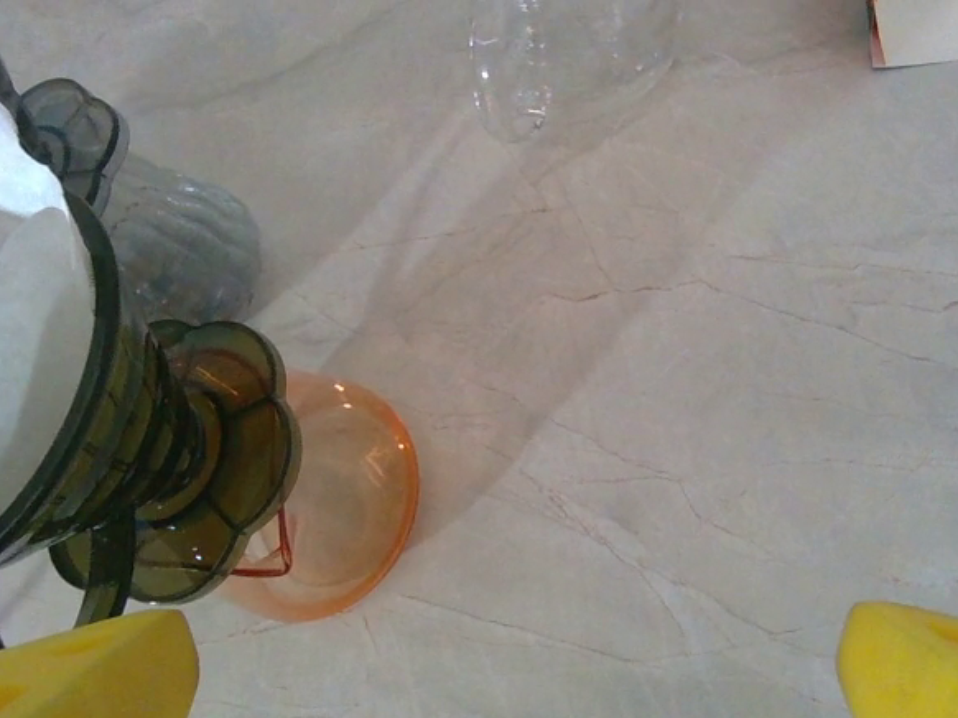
### Where does the smoky ribbed plastic dripper at (214,437) sit, left or right, with respect to the gripper? Tell me briefly.
Left.

### Where does the white paper coffee filter at (25,330) sit, left or right, with respect to the gripper? Tell me briefly.
Left.

### How far forward along the tool axis does the smoky ribbed plastic dripper at (214,437) sit relative to the gripper's fingertips? Answer in a sentence.
It's 4.3 inches.

